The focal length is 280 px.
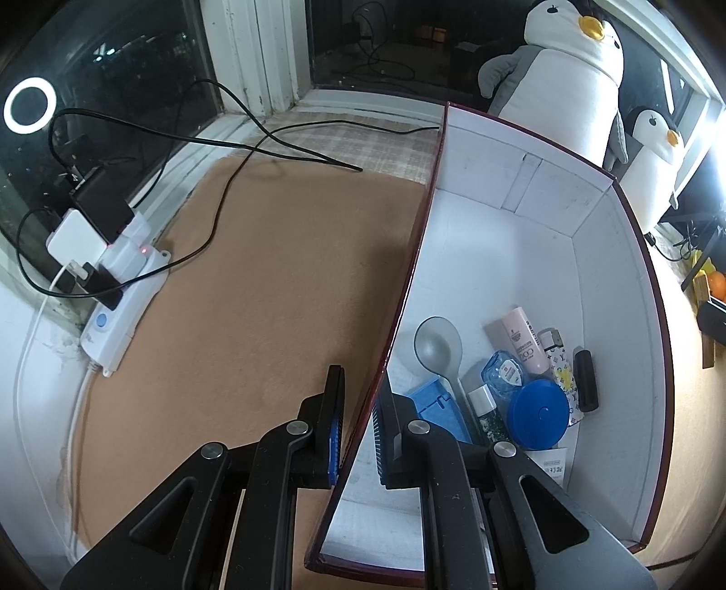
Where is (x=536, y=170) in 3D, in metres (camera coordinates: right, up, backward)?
(0.175, 0.129, -0.210)

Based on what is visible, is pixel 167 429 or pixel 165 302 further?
pixel 165 302

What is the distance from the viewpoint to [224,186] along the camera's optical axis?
0.284 meters

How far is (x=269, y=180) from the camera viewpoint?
0.286m

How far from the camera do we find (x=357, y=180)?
0.284 meters

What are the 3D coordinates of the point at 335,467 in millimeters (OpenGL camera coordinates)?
(-7, -48, -71)

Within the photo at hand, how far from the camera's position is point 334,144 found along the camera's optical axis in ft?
1.070

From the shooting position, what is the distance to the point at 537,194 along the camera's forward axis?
233mm

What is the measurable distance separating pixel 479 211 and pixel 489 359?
16.0cm

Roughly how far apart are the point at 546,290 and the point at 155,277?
371mm

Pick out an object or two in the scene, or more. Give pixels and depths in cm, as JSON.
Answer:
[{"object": "blue round lid", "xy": [537, 415], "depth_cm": 14.7}, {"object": "grey spoon", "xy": [438, 349], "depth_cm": 18.9}, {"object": "pink tube", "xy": [523, 341], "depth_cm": 18.4}, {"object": "white power strip", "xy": [122, 312], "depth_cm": 18.1}, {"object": "blue tray", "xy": [438, 408], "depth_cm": 17.3}, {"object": "black stick", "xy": [585, 379], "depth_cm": 16.7}]

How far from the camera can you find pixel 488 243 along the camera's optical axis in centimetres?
24.4

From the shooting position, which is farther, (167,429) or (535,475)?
(167,429)

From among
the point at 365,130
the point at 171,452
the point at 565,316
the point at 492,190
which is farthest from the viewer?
the point at 365,130

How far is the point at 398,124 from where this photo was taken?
0.351 meters

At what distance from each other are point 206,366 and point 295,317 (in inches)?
3.21

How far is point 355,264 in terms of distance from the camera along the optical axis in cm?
23.3

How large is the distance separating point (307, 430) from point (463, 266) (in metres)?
0.200
